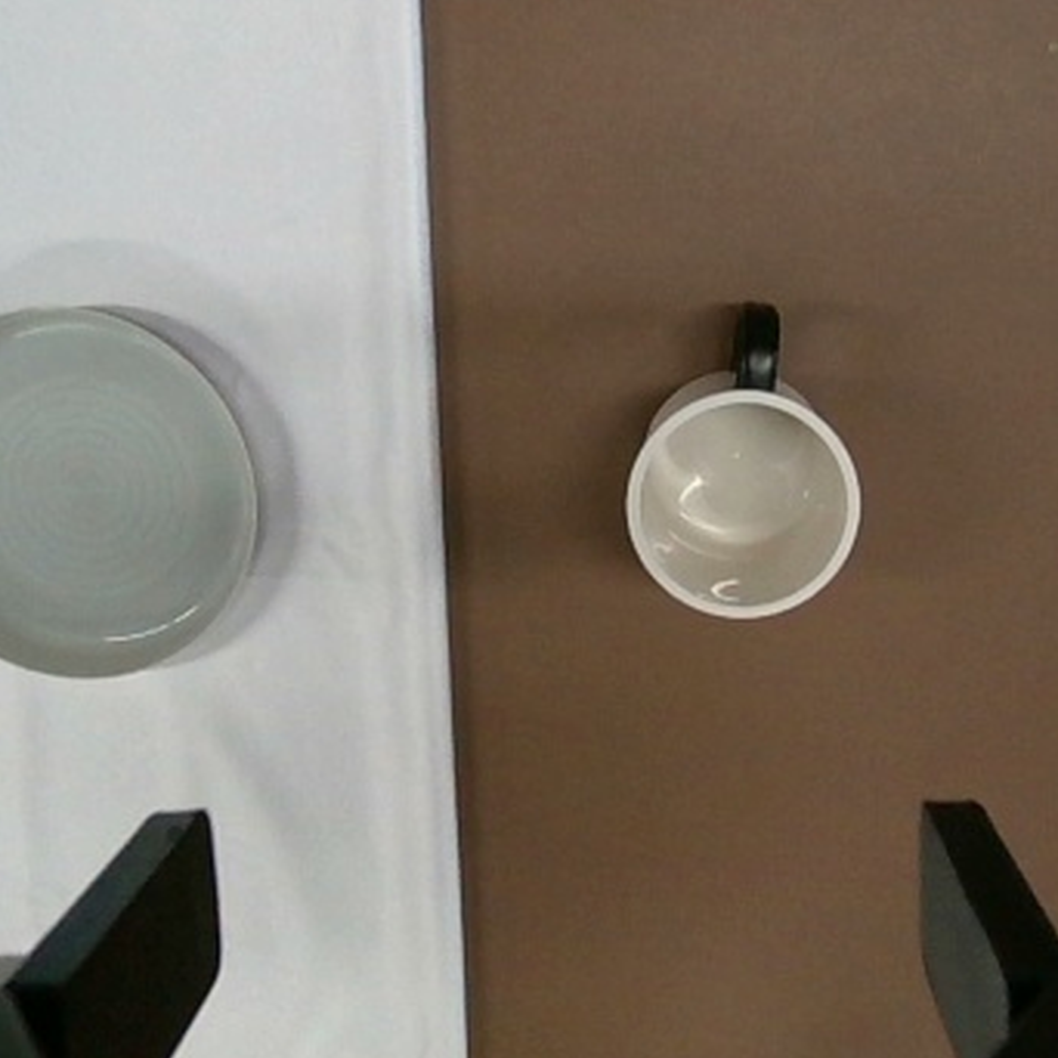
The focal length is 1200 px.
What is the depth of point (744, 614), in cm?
51.6
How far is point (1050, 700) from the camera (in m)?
0.582
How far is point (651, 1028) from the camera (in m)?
0.623
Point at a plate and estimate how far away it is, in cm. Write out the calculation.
Location: (66, 462)
Endpoints: (69, 310), (69, 675)
Span in the image = 675 - 310 = 365 px
Physical span ≈ 18.2 cm
Distance = focal length * physical span / span in the image = 1200 * 18.2 / 365 = 59.8 cm
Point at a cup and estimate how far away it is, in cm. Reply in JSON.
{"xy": [740, 487], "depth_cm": 56.9}
